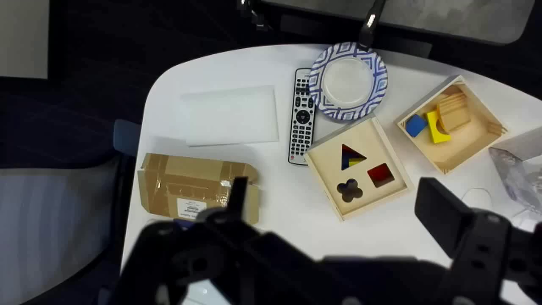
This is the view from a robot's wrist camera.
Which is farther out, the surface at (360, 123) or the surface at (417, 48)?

surface at (417, 48)

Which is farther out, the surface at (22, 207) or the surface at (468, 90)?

surface at (22, 207)

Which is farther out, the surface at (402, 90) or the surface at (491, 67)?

surface at (491, 67)

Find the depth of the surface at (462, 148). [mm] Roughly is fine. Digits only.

622

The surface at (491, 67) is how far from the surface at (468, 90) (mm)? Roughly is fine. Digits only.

886

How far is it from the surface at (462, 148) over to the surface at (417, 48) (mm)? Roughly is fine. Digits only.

669

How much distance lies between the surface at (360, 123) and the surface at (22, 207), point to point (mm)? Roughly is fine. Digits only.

889

